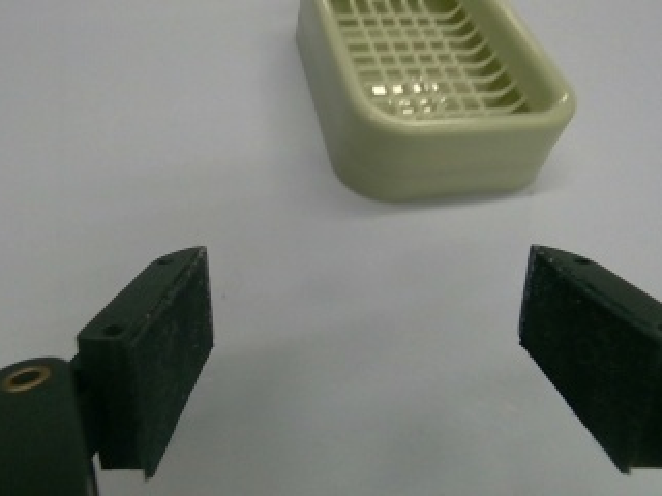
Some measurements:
1. Depth of the soap dish seen at column 431, row 98 minus depth of pixel column 363, row 339 in m?
0.042 m
2. Depth of pixel column 96, row 125 minus depth of pixel column 56, row 335 in m?
0.046 m
3. Depth of pixel column 596, row 238 minus depth of pixel column 69, row 333 in m?
0.043 m
4. Depth of pixel column 363, row 67 minus depth of pixel column 431, row 137 in m?
0.037 m
5. Measure the straight-line distance from the soap dish seen at column 431, row 98 to pixel column 596, row 238. (Unit: m)
0.082 m
